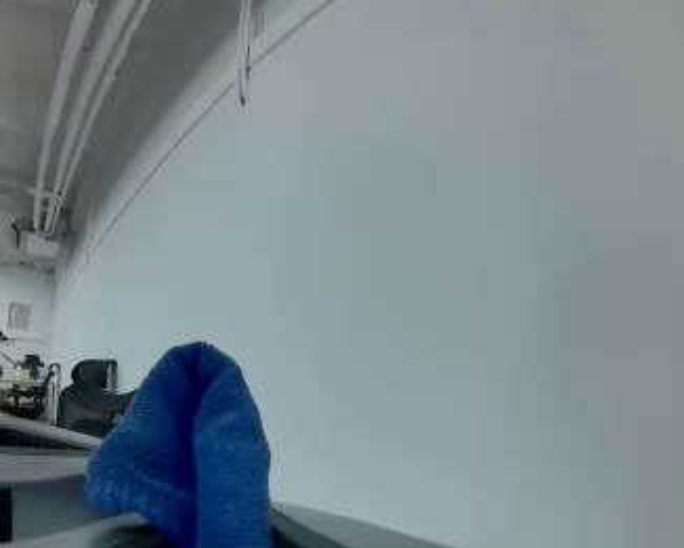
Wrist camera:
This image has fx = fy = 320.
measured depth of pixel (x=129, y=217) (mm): 1599
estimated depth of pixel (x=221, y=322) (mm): 793
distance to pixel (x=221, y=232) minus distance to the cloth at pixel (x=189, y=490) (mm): 819
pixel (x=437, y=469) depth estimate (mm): 402
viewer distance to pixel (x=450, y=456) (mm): 399
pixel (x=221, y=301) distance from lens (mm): 814
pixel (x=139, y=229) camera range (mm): 1422
